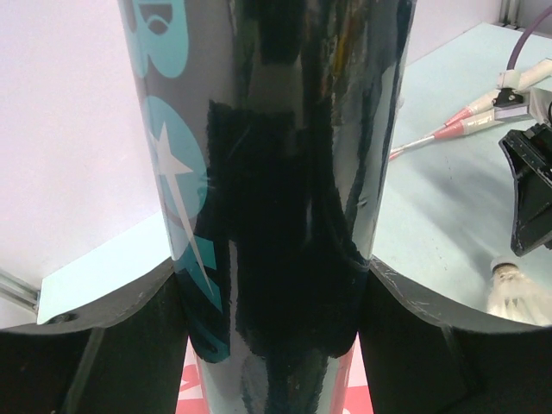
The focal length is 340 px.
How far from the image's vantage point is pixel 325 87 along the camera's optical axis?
68 millimetres

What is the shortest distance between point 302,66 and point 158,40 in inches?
1.18

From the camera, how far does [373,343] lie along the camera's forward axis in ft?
0.363

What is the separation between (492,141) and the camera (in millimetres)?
532

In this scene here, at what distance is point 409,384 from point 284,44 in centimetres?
8.2

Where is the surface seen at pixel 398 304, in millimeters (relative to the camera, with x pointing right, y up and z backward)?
(31, -25, -88)

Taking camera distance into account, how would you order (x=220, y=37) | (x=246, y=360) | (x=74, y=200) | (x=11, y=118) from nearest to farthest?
1. (x=220, y=37)
2. (x=246, y=360)
3. (x=11, y=118)
4. (x=74, y=200)

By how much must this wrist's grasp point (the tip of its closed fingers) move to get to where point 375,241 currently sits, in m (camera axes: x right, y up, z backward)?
(0.141, -0.027, -0.336)

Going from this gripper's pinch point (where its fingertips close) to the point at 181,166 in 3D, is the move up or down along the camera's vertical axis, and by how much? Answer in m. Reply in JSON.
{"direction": "up", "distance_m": 0.028}

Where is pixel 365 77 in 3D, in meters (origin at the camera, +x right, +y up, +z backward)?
(0.018, 0.028, -0.070)

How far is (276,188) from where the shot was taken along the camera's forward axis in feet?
0.252

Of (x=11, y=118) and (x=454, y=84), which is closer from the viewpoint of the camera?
(x=11, y=118)

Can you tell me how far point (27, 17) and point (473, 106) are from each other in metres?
0.676

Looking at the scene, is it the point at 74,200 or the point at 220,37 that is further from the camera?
the point at 74,200

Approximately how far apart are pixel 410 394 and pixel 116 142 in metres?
0.611

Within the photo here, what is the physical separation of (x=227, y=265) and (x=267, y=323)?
0.023 meters

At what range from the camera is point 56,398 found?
5.6cm

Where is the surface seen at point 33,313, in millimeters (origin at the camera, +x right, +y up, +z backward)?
(-498, -210, -675)

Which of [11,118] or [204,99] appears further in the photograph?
[11,118]

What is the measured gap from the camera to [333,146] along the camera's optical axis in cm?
7.5

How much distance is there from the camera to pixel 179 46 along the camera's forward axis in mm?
66

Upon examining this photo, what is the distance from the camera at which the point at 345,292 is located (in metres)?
0.101

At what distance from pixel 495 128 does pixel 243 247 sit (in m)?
0.604

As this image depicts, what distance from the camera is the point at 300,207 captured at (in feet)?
0.262

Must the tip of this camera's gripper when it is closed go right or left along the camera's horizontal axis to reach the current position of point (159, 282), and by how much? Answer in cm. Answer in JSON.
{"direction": "left", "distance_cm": 3.4}

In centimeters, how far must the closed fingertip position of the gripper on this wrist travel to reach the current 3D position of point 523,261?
39.0

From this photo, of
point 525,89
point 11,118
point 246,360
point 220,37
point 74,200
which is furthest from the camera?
point 74,200
